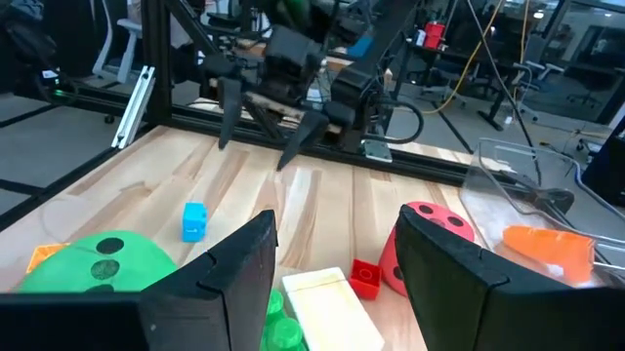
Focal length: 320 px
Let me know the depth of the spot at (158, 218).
385 millimeters

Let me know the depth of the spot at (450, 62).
3892 millimeters

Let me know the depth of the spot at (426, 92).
4165 millimeters

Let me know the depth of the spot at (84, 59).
2803 millimeters

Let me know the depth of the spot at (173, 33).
552 millimeters

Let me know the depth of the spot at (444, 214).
354 millimeters

